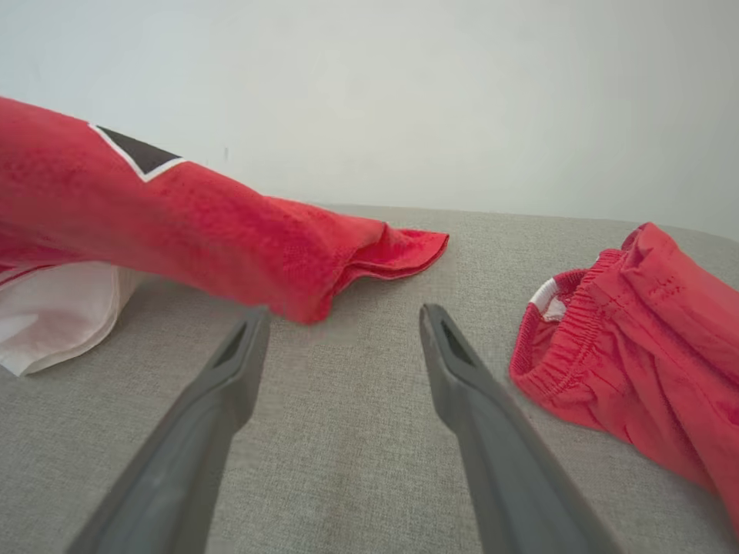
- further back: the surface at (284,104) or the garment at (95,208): surface at (284,104)
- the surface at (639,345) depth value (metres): 0.16
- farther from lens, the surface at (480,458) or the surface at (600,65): surface at (600,65)
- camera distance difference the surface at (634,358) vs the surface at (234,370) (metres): 0.08
